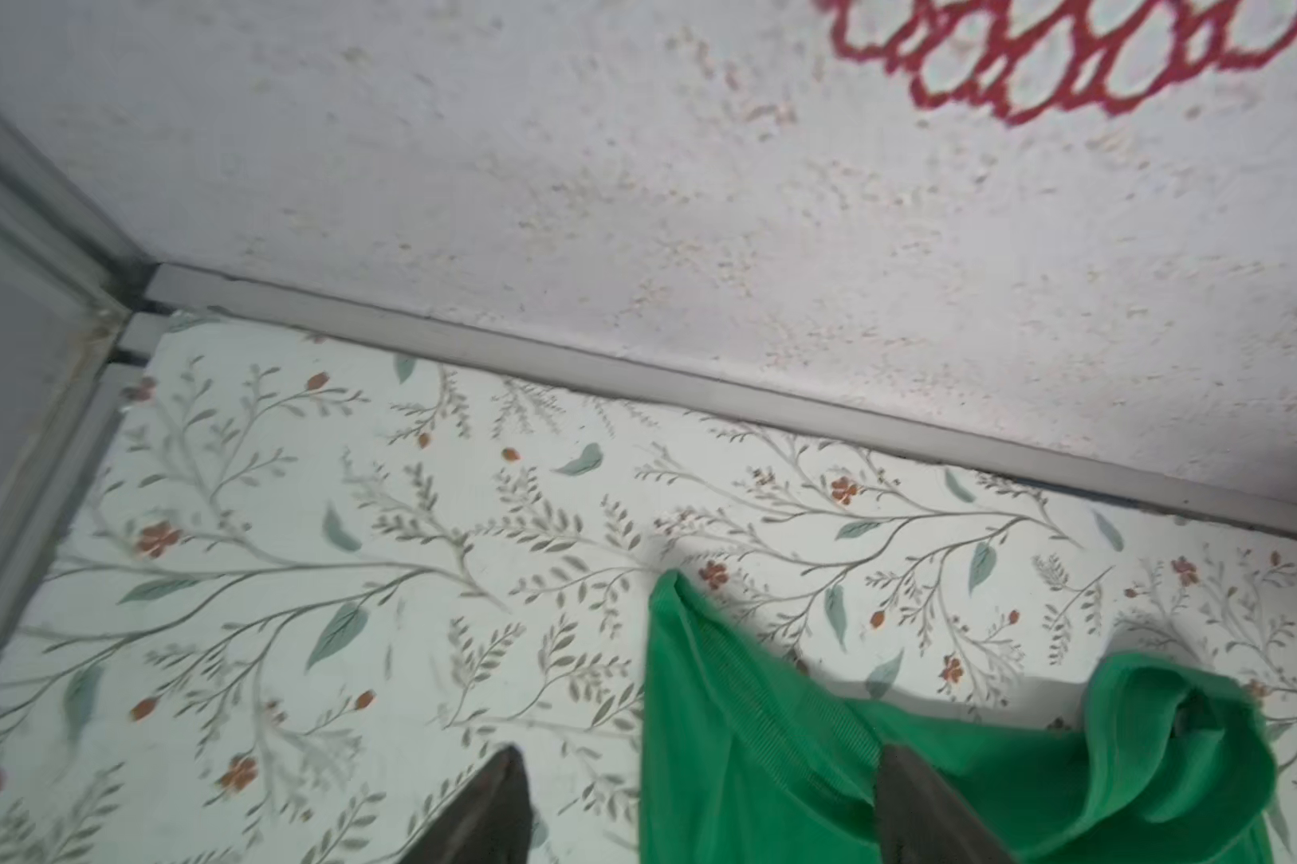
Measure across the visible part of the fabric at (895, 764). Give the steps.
Real size ≈ 33.5 cm
Edges: (642, 764), (1275, 764)
Size in pixels = 1275 - 642 = 633 px
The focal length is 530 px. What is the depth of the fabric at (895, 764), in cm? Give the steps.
Depth = focal length × real size / size in pixels = 530 × 33.5 / 633 = 28.0 cm
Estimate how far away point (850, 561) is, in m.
0.31
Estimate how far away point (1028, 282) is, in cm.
25.0
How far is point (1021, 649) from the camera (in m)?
0.31
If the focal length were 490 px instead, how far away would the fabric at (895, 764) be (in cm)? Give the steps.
Depth = focal length × real size / size in pixels = 490 × 33.5 / 633 = 25.9 cm
